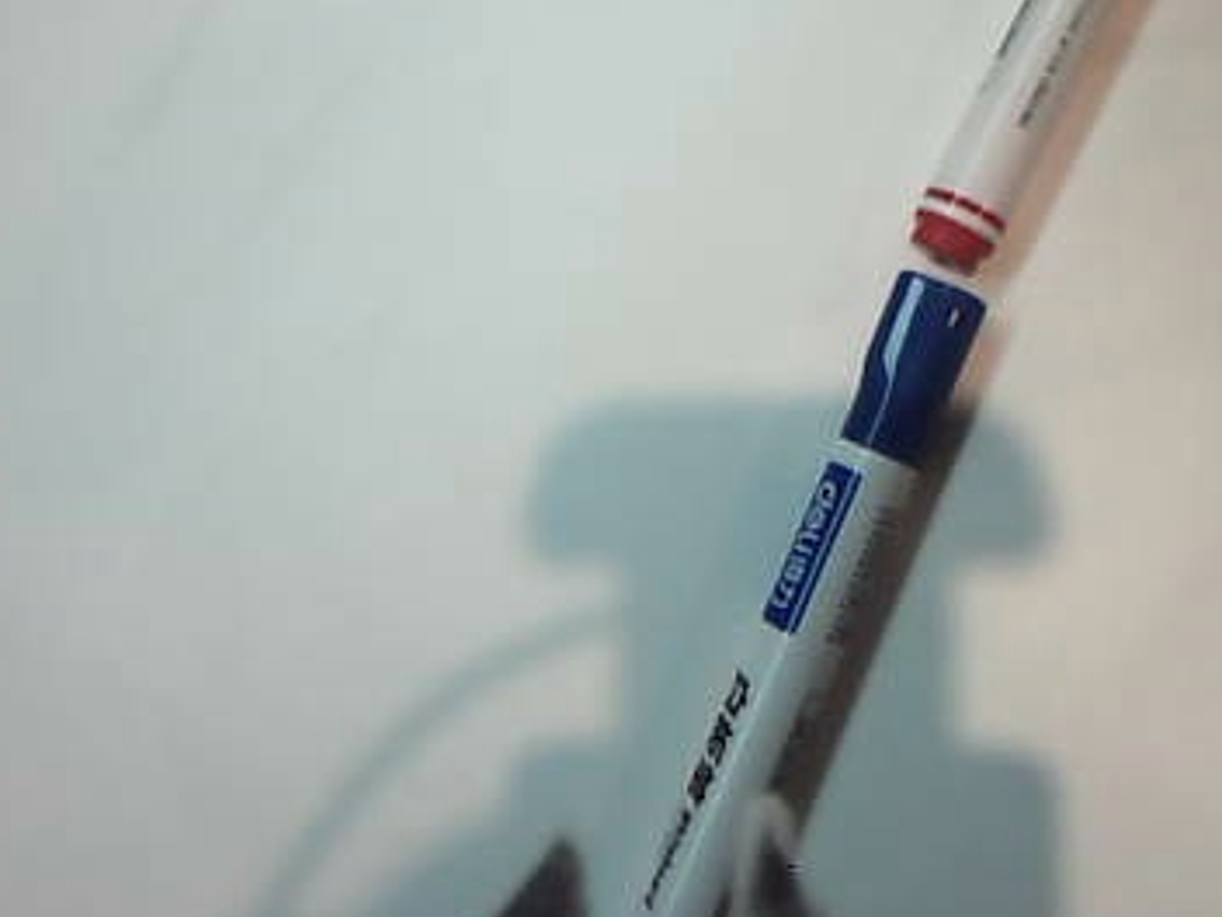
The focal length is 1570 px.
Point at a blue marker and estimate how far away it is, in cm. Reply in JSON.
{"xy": [768, 696], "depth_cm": 25.5}
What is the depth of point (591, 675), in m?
0.27
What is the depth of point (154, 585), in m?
0.29
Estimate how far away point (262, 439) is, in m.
0.29
